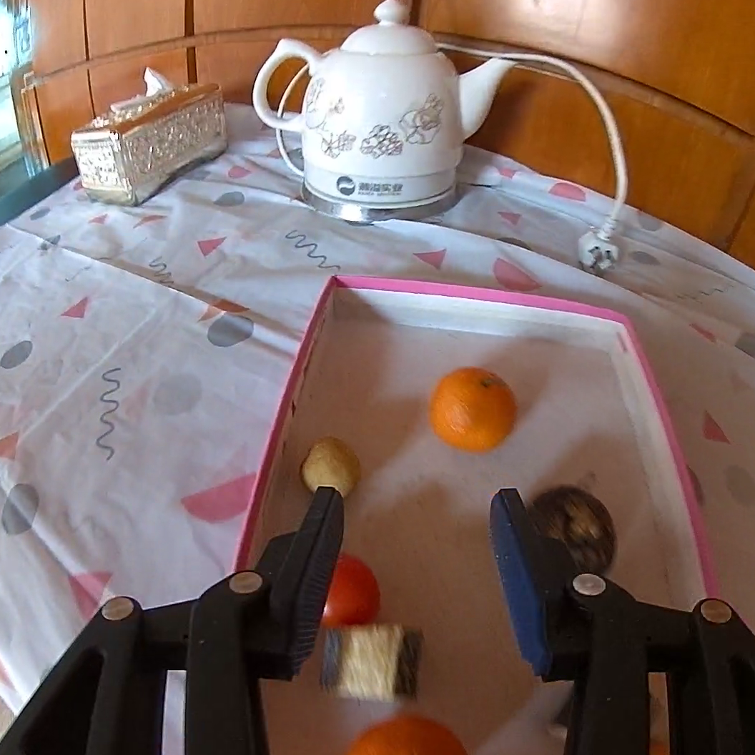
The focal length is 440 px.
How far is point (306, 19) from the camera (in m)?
0.387
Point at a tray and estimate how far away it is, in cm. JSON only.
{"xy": [380, 342], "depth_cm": 24.9}
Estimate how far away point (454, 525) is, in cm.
18.0
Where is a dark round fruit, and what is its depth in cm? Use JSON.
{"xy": [570, 516], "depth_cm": 15.9}
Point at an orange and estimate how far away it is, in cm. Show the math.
Pixel: (472, 403)
Opposite edges: (431, 395), (514, 423)
Span in the image = sqrt((514 - 431)^2 + (423 - 395)^2) = 88 px
Actual span ≈ 3.9 cm
Depth = focal length * actual span / span in the image = 440 * 3.9 / 88 = 19.5 cm
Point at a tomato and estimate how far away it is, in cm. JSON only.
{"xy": [352, 597], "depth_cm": 13.6}
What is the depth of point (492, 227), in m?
0.365
